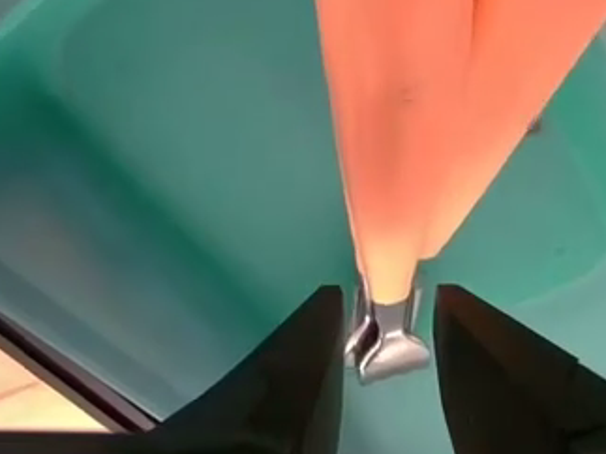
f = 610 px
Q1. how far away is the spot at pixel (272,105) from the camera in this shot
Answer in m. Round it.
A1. I'd say 0.17 meters.

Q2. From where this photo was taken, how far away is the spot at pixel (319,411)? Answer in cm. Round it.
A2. About 7 centimeters from the camera.

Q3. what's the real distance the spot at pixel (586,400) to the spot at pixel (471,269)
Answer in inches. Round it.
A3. Looks like 6 inches.

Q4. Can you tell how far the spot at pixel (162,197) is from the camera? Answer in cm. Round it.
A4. Roughly 19 centimeters from the viewpoint.

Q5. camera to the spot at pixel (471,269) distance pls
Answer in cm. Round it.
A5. That's 21 centimeters.

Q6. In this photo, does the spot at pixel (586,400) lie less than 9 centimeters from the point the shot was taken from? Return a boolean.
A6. true

